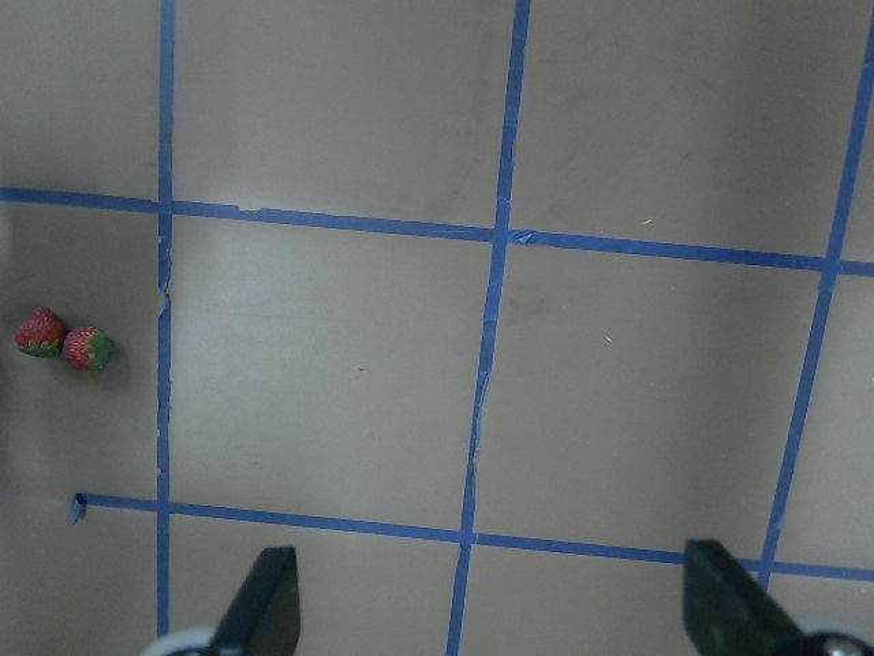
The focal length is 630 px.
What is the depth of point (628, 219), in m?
0.452
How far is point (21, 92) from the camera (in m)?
0.450
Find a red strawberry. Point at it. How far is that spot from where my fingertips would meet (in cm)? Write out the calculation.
Where the fingertips would meet: at (487, 558), depth ~ 16.0 cm
Red strawberry: at (41, 335), depth ~ 45.7 cm
Forward = object depth - fingertip depth = 45.7 - 16.0 = 29.7 cm
Right of the fingertips ~ -30.0 cm
Down from the fingertips ~ -5.4 cm
Total distance = sqrt(forward**2 + right**2 + down**2) = sqrt(29.7**2 + (-30.0)**2 + (-5.4)**2) = 42.6 cm
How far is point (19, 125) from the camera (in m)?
0.454
